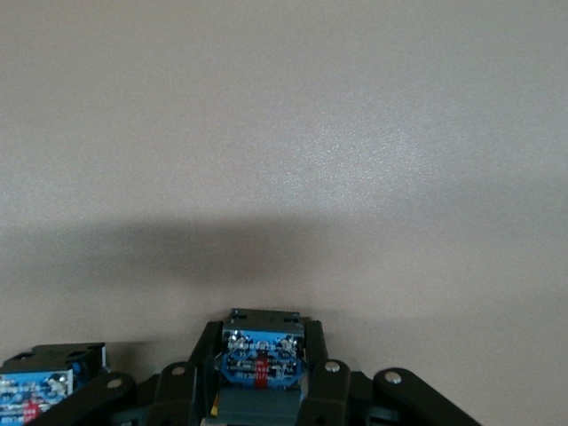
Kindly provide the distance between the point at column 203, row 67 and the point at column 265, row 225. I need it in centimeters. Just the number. 7.7
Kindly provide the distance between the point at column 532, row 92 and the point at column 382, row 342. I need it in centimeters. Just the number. 13.7
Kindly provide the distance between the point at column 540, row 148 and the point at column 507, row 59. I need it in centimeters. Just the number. 4.4
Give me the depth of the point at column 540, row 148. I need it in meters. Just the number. 0.160
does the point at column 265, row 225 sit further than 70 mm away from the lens Yes.
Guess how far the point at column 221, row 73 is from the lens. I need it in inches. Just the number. 6.1
